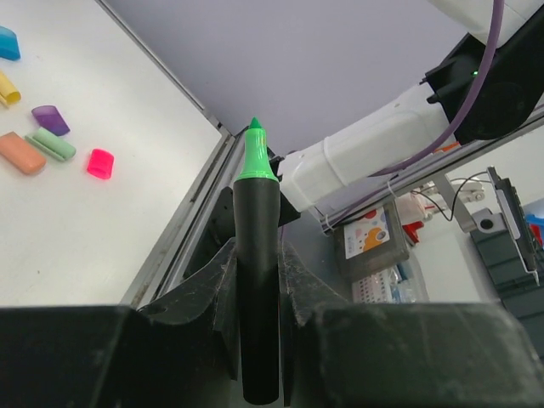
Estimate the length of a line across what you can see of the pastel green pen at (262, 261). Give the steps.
Physical span: about 1.3 cm
Edges: (237, 261), (277, 261)
Span in the image = 277 - 237 = 40 px
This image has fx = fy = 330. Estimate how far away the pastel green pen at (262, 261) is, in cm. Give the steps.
Distance = focal length * physical span / span in the image = 330 * 1.3 / 40 = 10.7 cm
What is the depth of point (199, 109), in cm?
64.1
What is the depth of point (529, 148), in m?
1.778
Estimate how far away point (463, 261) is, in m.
2.152
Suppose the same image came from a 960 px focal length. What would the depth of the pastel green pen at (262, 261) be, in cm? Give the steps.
Distance = focal length * physical span / span in the image = 960 * 1.3 / 40 = 31.2 cm
